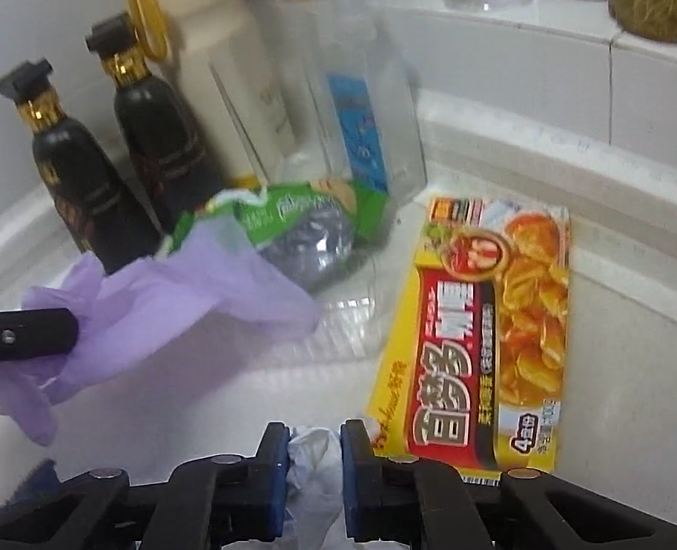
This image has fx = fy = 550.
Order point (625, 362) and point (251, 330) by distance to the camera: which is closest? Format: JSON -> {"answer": "point (625, 362)"}
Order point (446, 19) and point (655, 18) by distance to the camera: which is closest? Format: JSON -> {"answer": "point (655, 18)"}
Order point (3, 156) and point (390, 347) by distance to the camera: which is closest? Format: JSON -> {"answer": "point (390, 347)"}
